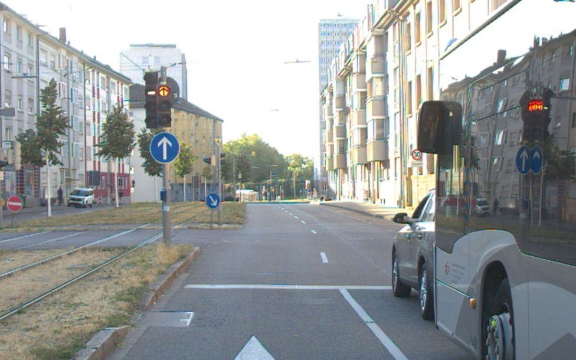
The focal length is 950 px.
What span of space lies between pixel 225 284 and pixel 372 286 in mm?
2414

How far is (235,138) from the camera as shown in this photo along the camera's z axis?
128 feet

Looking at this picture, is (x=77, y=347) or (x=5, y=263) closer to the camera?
(x=77, y=347)

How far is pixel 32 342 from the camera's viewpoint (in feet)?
30.2

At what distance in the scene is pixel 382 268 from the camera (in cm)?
1884

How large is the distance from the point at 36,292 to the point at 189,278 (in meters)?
2.97

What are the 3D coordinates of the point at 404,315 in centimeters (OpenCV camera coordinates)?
(146, 162, 1194)

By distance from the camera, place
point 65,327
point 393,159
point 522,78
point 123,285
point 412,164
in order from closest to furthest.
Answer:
1. point 522,78
2. point 65,327
3. point 123,285
4. point 412,164
5. point 393,159

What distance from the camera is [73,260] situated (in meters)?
21.1

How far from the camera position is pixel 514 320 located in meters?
6.66

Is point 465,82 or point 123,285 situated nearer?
point 465,82

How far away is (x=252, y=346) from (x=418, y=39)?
45435 millimetres

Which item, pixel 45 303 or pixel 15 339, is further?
pixel 45 303

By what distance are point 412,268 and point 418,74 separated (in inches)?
1608

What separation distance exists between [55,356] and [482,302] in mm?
3583

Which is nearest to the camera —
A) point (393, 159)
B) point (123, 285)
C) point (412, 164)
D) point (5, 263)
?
point (123, 285)

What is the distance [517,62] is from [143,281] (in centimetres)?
939

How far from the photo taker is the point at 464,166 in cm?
776

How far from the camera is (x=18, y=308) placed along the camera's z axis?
12346 millimetres

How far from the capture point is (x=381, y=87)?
215ft

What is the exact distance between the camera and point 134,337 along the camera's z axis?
33.0 ft

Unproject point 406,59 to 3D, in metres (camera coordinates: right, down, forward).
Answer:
(7.10, -6.92, 57.39)

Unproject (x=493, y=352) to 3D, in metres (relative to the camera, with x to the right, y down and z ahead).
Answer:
(1.57, 1.25, 7.27)
